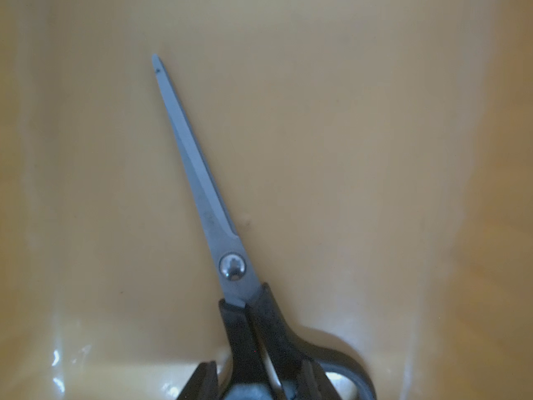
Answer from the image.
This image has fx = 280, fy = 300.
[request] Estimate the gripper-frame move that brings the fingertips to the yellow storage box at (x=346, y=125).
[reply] right: 0.027 meters / up: 0.071 meters / forward: 0.027 meters
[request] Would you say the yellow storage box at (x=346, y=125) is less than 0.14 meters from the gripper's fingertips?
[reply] yes
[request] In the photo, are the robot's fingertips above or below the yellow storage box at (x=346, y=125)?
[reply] below
